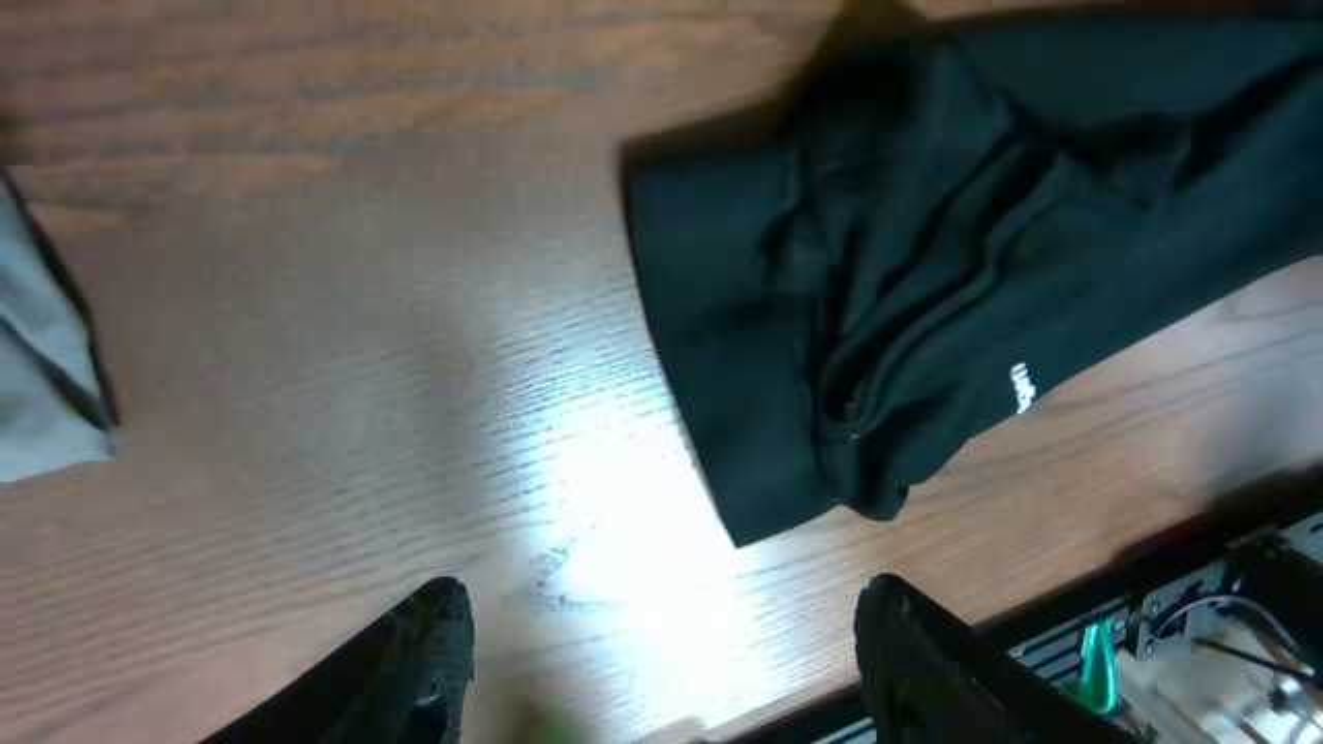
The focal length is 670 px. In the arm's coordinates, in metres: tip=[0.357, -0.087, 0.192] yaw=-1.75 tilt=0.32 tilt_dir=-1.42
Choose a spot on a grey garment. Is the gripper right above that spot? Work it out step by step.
Grey garment: pixel (56, 432)
Going straight down, the gripper lands at: (515, 289)
Gap right in the image: about -0.158 m
Gap up in the image: about -0.035 m
Image right, in the arm's axes = (cos(yaw), sin(yaw)) = (cos(-1.75), sin(-1.75)) = (-0.178, -0.984)
Image up, in the arm's axes = (-sin(yaw), cos(yaw)) = (0.984, -0.178)
Move = gap right * image right + gap up * image up = -0.158 * (-0.178, -0.984) + (-0.035) * (0.984, -0.178) = (-0.006, 0.162) m
Target = tip + move = (0.357, -0.087) + (-0.006, 0.162) = (0.351, 0.075) m
Length of the move = sqrt((-0.006)^2 + 0.162^2) = 0.162 m
Lined up (within 0.02 m)? 0.162 >= 0.02, so no
